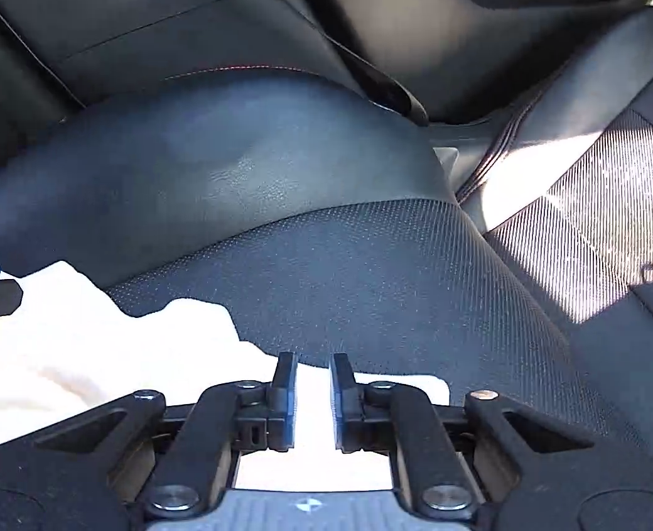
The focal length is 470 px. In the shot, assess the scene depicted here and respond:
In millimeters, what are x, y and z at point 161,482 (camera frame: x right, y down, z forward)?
(-24, 32, 60)

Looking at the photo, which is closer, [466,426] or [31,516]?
[31,516]

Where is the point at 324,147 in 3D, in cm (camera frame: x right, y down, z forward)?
(-0.1, -7.4, 28.8)

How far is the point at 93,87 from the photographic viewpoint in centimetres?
33.3

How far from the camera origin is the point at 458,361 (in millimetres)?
227

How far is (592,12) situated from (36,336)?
27.57 inches

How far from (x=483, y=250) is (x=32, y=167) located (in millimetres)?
300

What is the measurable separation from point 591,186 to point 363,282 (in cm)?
27.5

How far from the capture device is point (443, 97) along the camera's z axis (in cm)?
50.7

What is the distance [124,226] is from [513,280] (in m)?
0.244

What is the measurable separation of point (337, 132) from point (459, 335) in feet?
0.487

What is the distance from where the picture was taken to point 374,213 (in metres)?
0.288

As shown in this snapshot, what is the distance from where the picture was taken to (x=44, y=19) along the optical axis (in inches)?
10.69

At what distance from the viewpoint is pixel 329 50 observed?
41.0 centimetres

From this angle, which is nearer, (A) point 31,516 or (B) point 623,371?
(A) point 31,516

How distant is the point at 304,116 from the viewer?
285 mm

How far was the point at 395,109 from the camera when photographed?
14.05 inches

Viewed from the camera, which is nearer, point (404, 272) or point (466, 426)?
point (466, 426)

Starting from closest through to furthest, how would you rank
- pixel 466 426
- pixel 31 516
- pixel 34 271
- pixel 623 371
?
1. pixel 31 516
2. pixel 466 426
3. pixel 34 271
4. pixel 623 371

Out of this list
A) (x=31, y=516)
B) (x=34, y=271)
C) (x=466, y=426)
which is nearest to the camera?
(x=31, y=516)

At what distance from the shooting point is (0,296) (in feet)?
0.577

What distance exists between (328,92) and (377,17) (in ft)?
0.544

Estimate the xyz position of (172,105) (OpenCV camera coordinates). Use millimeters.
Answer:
(-95, -98, 265)
